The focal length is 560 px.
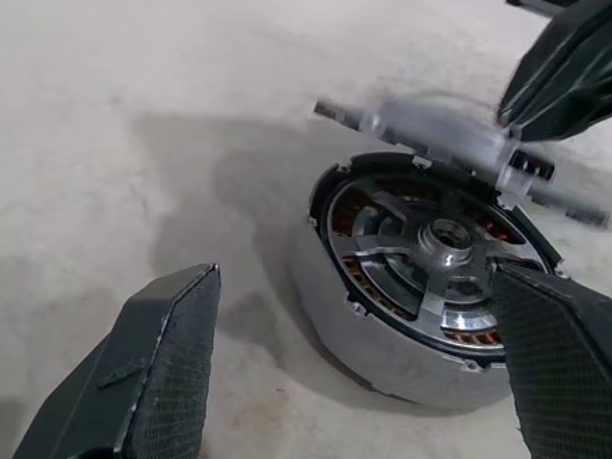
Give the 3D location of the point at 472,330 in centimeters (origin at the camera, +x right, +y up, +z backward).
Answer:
(4.2, -2.6, -13.8)

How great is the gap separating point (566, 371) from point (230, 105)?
193 mm

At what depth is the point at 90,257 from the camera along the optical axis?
0.533 feet

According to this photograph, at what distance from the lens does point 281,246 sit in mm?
188

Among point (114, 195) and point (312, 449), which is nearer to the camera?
point (312, 449)

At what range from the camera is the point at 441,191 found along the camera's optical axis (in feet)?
0.577

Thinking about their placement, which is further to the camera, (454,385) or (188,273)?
(454,385)

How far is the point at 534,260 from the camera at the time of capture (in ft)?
0.534

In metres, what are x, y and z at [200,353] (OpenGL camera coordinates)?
(-0.017, -0.020, -0.090)

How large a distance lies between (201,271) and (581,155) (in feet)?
0.956

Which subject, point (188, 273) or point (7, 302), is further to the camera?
point (7, 302)

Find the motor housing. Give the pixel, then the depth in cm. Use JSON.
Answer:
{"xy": [428, 268], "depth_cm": 15.0}

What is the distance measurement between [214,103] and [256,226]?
0.075m

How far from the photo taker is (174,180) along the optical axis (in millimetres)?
197

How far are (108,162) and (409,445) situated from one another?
0.447 ft

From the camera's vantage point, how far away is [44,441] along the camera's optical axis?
61 mm

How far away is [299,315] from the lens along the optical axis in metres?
0.167

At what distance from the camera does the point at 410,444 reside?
0.483ft
